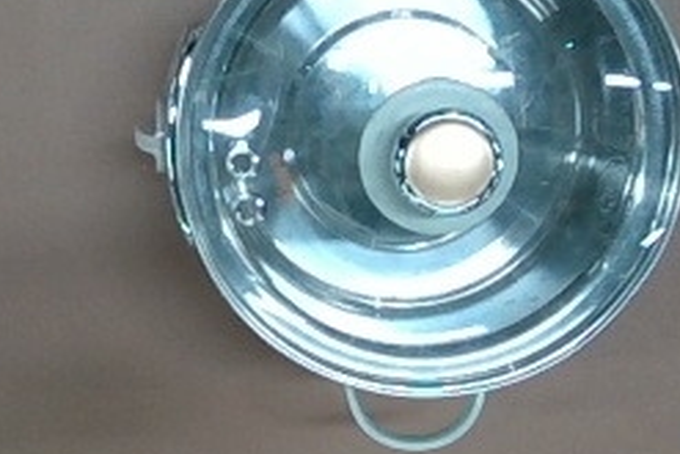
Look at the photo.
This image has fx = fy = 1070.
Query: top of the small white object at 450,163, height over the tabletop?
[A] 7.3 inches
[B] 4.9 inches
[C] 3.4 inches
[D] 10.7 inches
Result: [A]
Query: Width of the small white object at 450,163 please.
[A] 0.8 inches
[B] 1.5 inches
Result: [B]
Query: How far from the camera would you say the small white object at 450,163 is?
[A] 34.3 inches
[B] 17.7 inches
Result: [B]
